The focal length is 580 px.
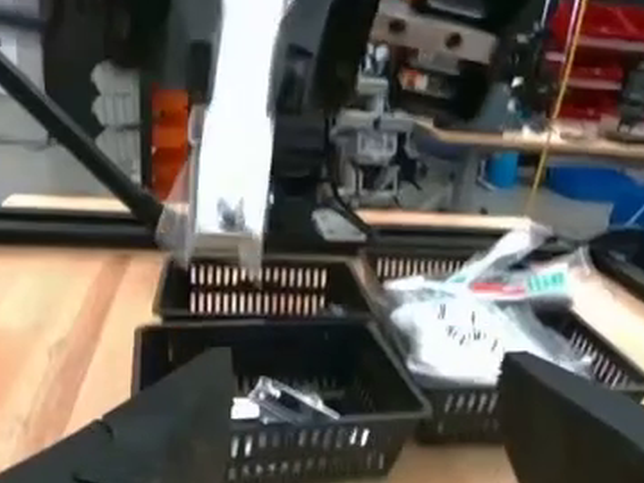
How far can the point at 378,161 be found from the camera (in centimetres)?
228.1

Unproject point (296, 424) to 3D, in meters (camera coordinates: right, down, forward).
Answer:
(-0.013, 0.092, 0.284)

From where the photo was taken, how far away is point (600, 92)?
389.1cm

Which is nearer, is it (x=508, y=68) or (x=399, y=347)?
(x=508, y=68)

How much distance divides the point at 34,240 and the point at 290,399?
0.402 metres

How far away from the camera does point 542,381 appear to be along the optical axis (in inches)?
3.43

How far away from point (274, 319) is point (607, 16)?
4803mm

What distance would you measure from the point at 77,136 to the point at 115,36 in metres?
0.447

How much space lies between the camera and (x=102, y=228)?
2.023 feet

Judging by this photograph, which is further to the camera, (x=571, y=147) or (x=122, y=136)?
(x=122, y=136)

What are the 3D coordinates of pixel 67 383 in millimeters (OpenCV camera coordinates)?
(-173, 96, 379)

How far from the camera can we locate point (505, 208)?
12.389 feet

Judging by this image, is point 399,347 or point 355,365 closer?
point 399,347

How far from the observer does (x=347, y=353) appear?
40.4cm

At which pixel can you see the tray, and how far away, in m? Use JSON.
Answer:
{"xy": [306, 455], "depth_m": 0.299}

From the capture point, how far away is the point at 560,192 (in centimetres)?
426.4

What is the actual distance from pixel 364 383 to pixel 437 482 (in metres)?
0.082

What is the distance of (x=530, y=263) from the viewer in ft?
1.760
